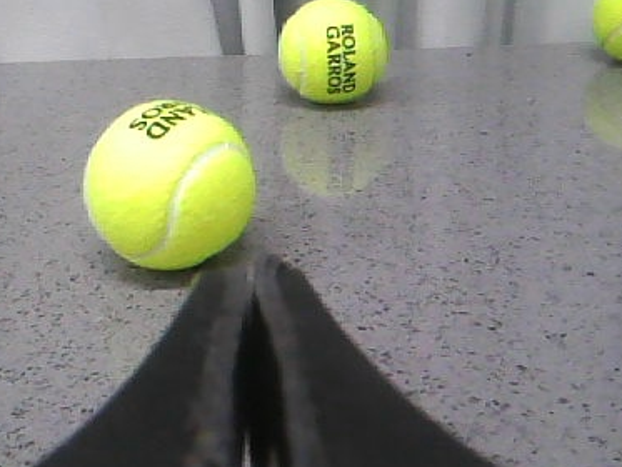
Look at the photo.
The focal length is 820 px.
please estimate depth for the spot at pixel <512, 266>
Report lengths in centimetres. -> 34.0
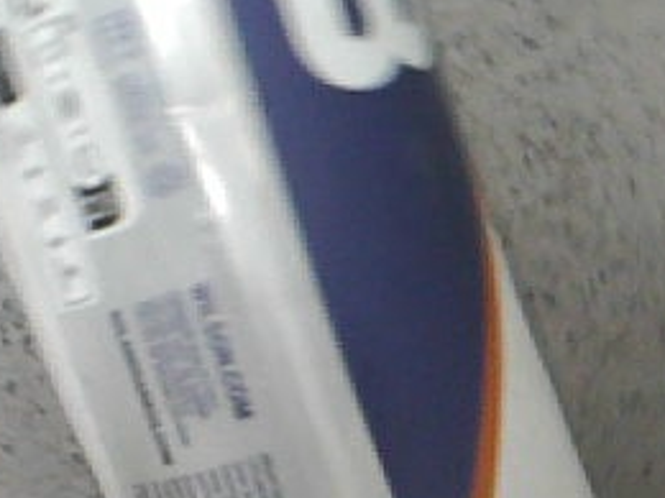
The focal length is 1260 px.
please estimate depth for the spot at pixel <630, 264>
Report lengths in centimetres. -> 25.8
